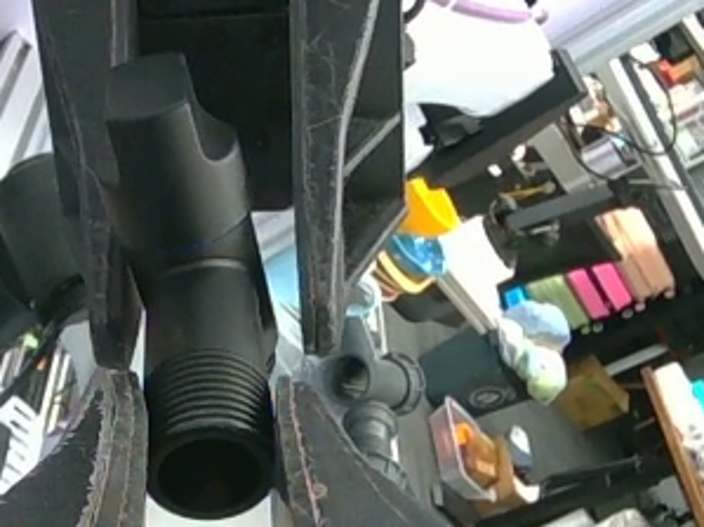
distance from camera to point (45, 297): 47cm
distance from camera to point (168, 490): 9cm
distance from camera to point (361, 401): 94cm
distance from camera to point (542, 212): 150cm
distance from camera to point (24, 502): 8cm
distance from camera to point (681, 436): 302cm
